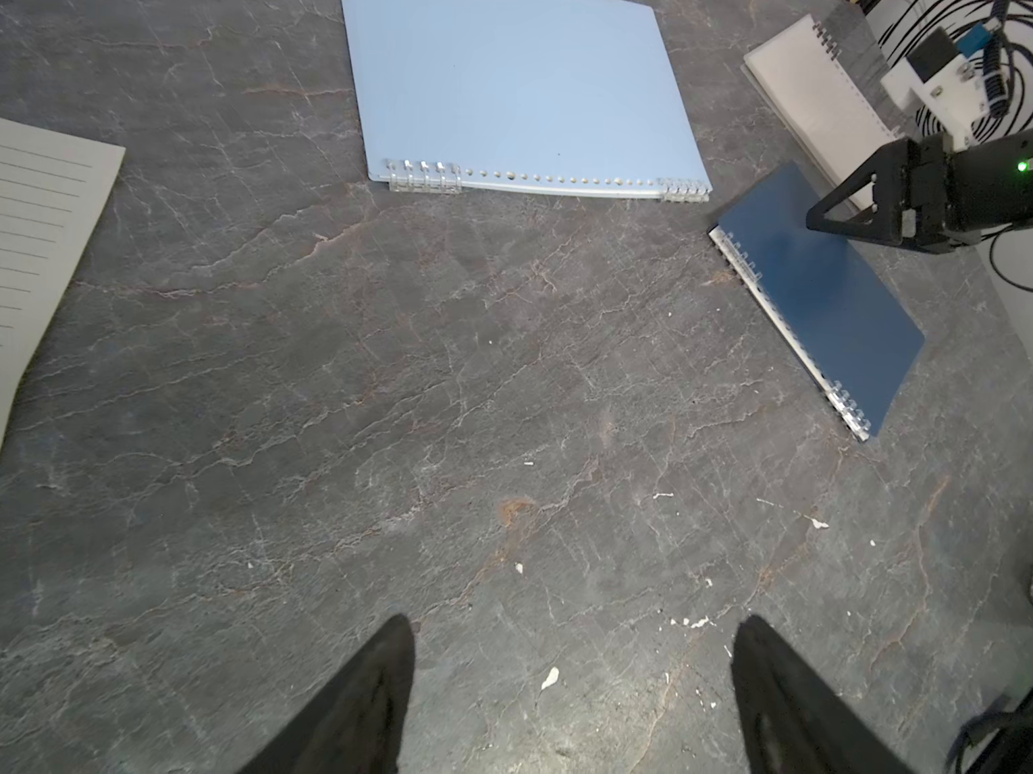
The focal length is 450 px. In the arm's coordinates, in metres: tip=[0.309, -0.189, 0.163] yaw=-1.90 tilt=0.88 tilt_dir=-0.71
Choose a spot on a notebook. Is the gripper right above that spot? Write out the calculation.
Notebook: pixel (516, 84)
Where the gripper would land: (452, 575)
Offset right in the picture ≈ 0.017 m
Offset up in the picture ≈ 0.312 m
Picture right, in the arm's axes = (cos(yaw), sin(yaw)) = (cos(-1.90), sin(-1.90)) = (-0.323, -0.946)
Picture up, in the arm's axes = (-sin(yaw), cos(yaw)) = (0.946, -0.323)
Move = offset right · picture right + offset up · picture up = 0.017 · (-0.323, -0.946) + 0.312 · (0.946, -0.323) = (0.290, -0.117) m
New position = tip + move = (0.309, -0.189) + (0.290, -0.117) = (0.599, -0.306) m
Length of the move = √(0.290² + (-0.117)²) = 0.313 m
Lined up (within 0.02 m)? 0.313 ≥ 0.02, so no
